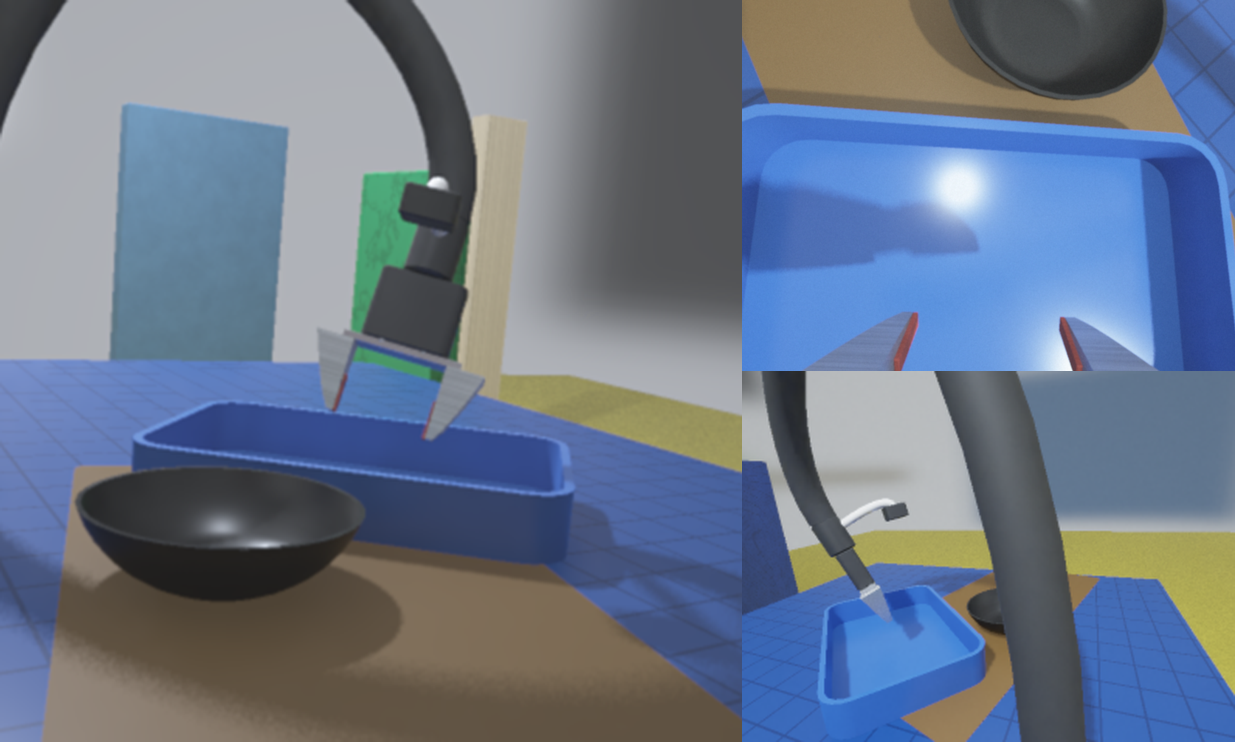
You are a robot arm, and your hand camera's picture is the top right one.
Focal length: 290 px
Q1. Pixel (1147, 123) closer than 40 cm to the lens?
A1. Yes.

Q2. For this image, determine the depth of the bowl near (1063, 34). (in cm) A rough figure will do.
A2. 25 cm.

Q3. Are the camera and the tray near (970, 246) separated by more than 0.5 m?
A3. No.

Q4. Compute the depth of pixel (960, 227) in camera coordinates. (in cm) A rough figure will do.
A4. 21 cm.

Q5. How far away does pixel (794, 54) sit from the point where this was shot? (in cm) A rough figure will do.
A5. 21 cm.

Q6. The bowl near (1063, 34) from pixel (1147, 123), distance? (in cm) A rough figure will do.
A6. 10 cm.

